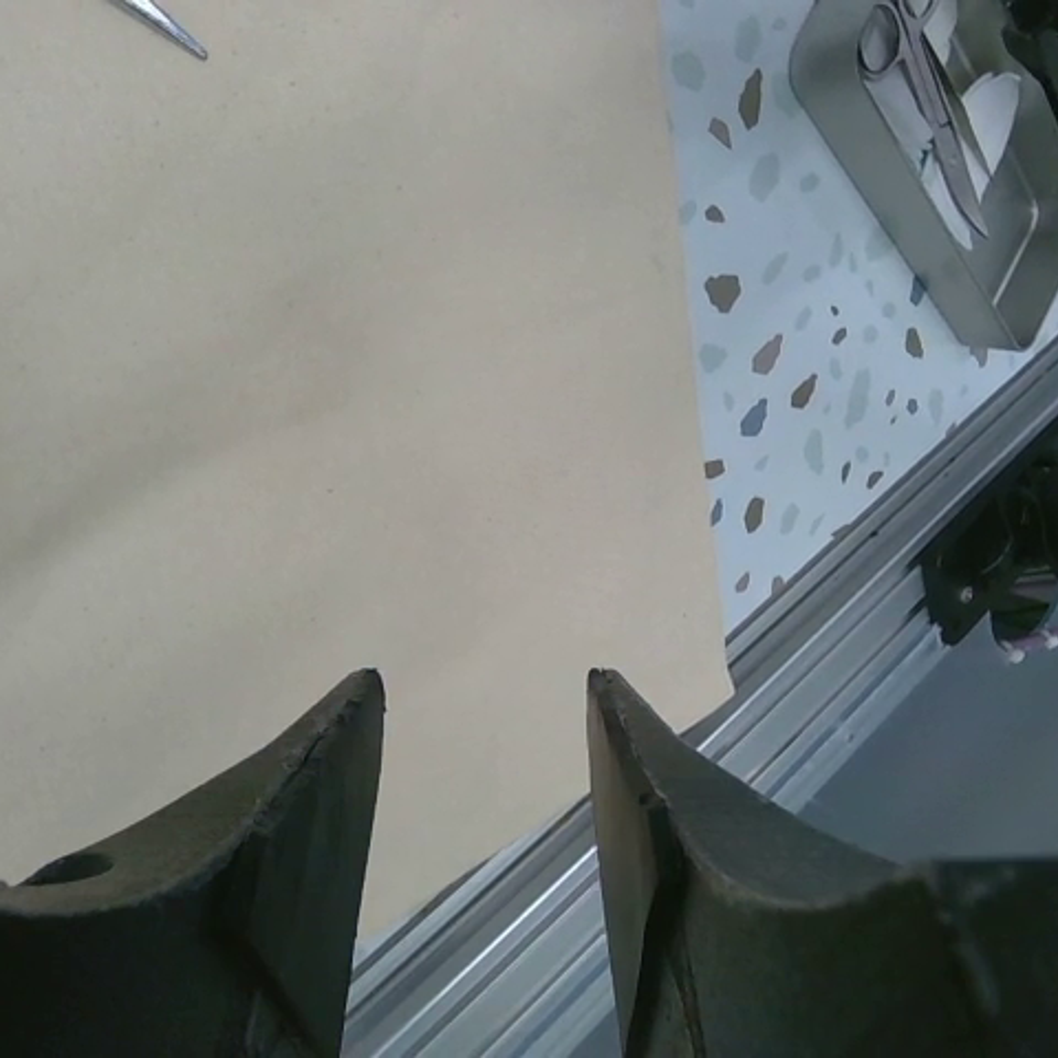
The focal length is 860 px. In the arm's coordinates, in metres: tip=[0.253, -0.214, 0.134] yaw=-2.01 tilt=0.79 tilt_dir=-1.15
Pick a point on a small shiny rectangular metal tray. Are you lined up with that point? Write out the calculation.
Small shiny rectangular metal tray: at (1021, 285)
Spot straight below the gripper: (265, 525)
Offset right in the image ≈ 0.396 m
Offset up in the image ≈ 0.072 m
Image right, in the arm's axes = (cos(yaw), sin(yaw)) = (cos(-2.01), sin(-2.01)) = (-0.425, -0.905)
Image up, in the arm's axes = (-sin(yaw), cos(yaw)) = (0.905, -0.425)
Move = offset right * image right + offset up * image up = 0.396 * (-0.425, -0.905) + 0.072 * (0.905, -0.425) = (-0.103, -0.389) m
New position = tip + move = (0.253, -0.214) + (-0.103, -0.389) = (0.150, -0.603) m
Distance to move = sqrt((-0.103)^2 + (-0.389)^2) = 0.402 m
Lined up (within 0.02 m)? 0.402 >= 0.02, so no
